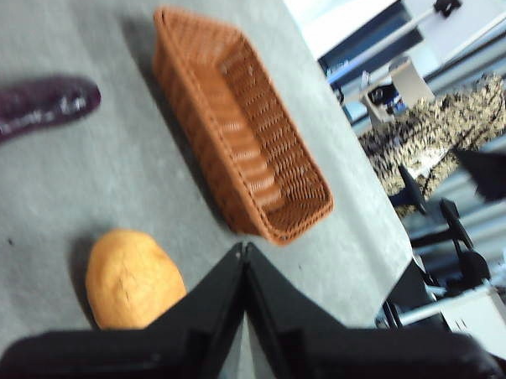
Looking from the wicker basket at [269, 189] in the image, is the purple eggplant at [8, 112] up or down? up
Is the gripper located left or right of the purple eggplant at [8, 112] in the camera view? right
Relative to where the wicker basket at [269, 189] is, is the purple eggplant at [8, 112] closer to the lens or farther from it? closer
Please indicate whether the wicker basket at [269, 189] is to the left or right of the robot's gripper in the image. right
